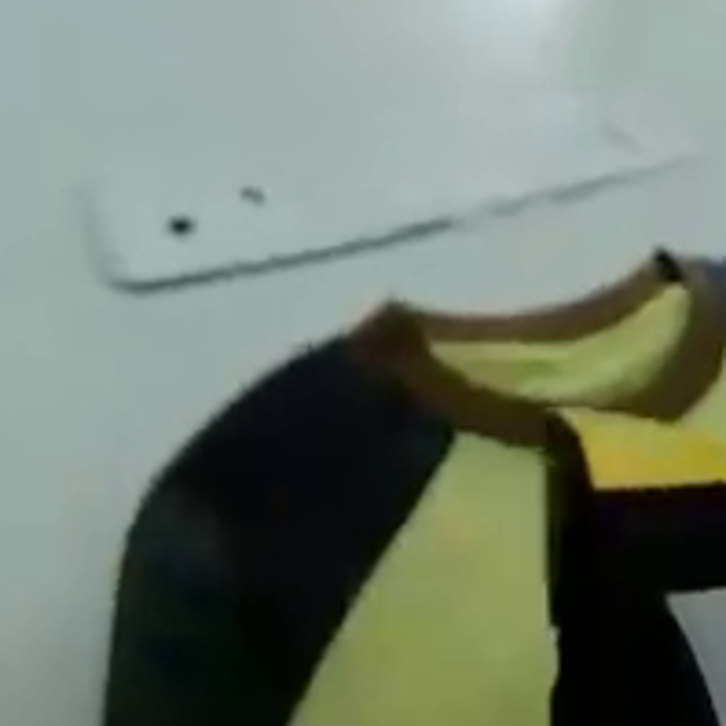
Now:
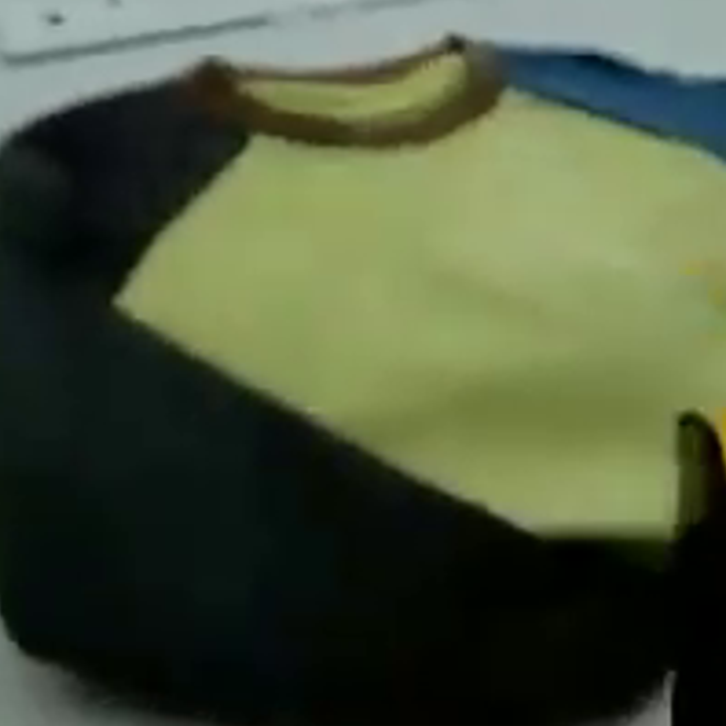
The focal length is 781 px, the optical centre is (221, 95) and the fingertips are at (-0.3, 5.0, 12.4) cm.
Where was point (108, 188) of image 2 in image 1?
[281, 539]
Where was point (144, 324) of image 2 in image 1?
out of view
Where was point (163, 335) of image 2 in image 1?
out of view
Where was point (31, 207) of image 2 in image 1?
[184, 588]
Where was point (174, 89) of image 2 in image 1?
[353, 354]
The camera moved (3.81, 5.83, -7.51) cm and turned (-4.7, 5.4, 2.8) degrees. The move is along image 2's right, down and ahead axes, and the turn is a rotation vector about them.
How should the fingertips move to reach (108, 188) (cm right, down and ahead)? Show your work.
Match in image 1: (281, 539)
Lens distortion: too large to triangulate
Depth ≈ 24.1 cm
Right of the camera = (x − centre x) × depth ÷ focal length = (108 − 221) × 24.1 ÷ 781 = -3.5 cm
Down from the camera = (y − centre y) × depth ÷ focal length = (188 − 95) × 24.1 ÷ 781 = 2.9 cm
Offset = (right, down, depth) − fingertips = (-3.5, 2.9, 24.1) − (-0.3, 5.0, 12.4) = (-3.2, -2.1, 11.7) cm
Between the fingers? no
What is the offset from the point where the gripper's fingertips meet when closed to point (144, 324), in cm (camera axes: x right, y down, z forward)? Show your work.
Match in image 1: out of view, so can't triangulate
Depth ≈ 19.5 cm
Right of the camera ≈ -2.0 cm
Down from the camera ≈ 5.9 cm
Offset = (right, down, depth) − fingertips = (-2.0, 5.9, 19.5) − (-0.3, 5.0, 12.4) = (-1.7, 0.9, 7.1) cm
Between the fingers? no
